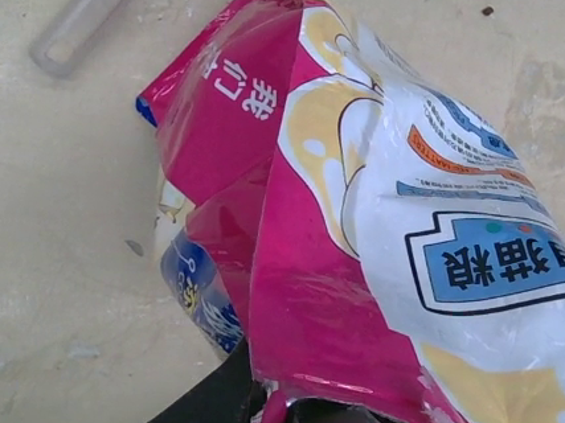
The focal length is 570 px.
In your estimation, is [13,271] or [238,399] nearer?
[238,399]

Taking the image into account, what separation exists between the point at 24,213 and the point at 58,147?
0.046m

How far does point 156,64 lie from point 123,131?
0.154ft

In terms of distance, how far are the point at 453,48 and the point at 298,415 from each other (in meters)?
0.386

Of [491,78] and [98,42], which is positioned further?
[491,78]

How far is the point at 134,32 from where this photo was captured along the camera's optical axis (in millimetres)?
358

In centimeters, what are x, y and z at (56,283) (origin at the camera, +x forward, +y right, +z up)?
(37.1, -14.5, -4.7)

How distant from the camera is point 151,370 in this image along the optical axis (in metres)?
0.399

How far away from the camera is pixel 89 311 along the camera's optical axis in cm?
38.0

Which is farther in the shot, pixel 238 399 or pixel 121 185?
pixel 121 185

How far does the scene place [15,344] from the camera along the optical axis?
37.1cm

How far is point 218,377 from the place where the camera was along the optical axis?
10.1cm

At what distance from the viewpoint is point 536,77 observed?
0.440m

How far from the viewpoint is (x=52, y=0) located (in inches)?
13.51

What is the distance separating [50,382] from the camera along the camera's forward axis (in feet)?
1.252

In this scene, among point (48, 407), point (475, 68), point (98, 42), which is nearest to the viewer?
point (98, 42)

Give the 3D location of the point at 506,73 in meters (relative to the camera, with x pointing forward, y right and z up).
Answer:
(0.432, 0.172, 0.106)

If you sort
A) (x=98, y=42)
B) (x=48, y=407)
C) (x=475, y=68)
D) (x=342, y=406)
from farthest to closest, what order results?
1. (x=475, y=68)
2. (x=48, y=407)
3. (x=98, y=42)
4. (x=342, y=406)

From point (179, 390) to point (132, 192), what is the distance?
0.146 meters

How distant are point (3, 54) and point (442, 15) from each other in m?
0.290

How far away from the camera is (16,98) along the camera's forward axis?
0.347 meters

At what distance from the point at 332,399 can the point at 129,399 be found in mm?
345

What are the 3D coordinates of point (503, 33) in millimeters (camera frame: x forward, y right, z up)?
(425, 167, 134)
